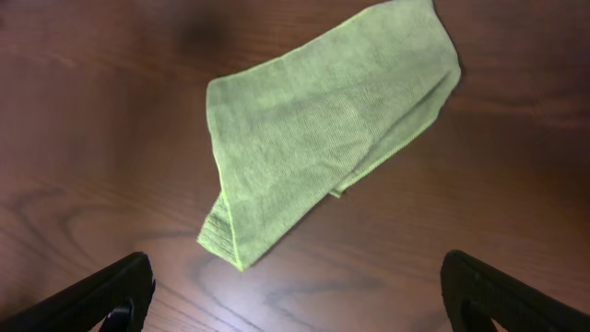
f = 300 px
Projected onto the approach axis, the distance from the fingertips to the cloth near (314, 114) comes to 24.0 cm.
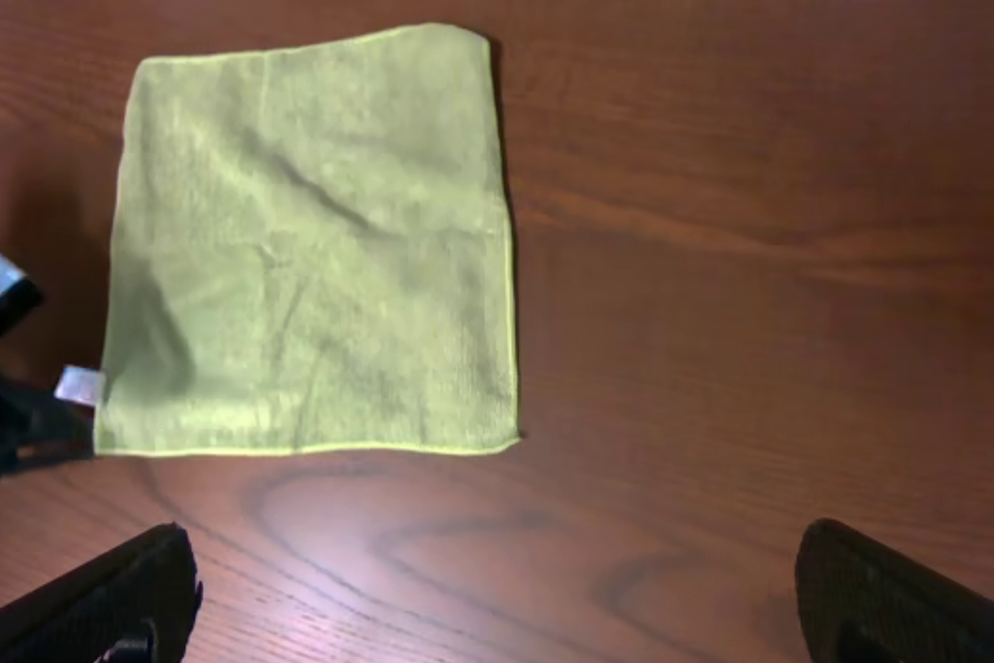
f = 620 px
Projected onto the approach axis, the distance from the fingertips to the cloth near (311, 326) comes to 31.6 cm.
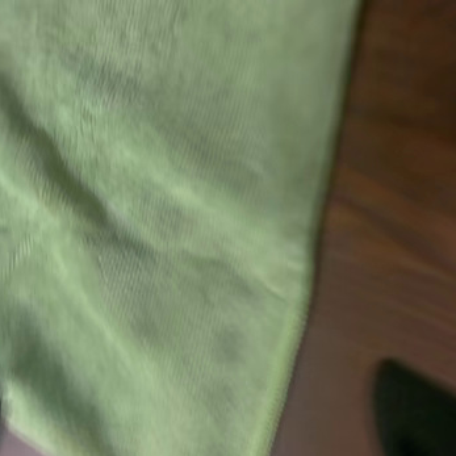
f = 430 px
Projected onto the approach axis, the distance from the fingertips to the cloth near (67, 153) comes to 13.8 cm.
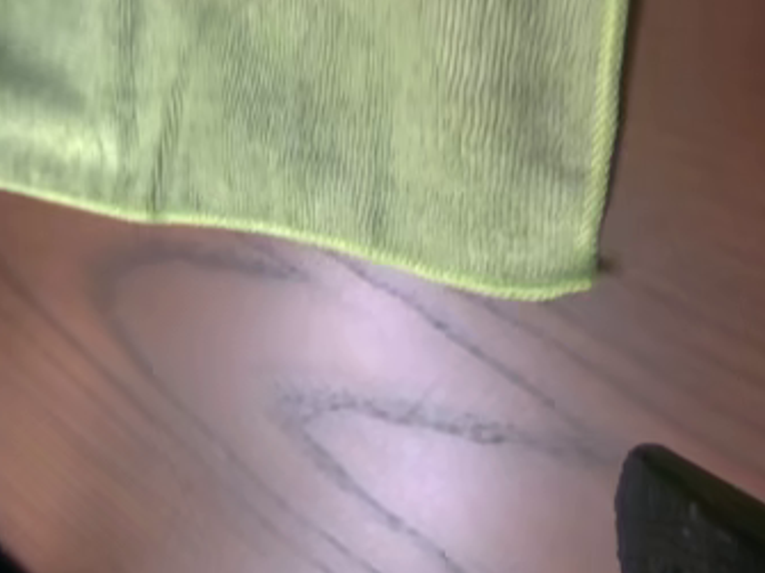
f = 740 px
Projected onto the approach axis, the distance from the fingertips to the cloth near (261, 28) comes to 16.8 cm.
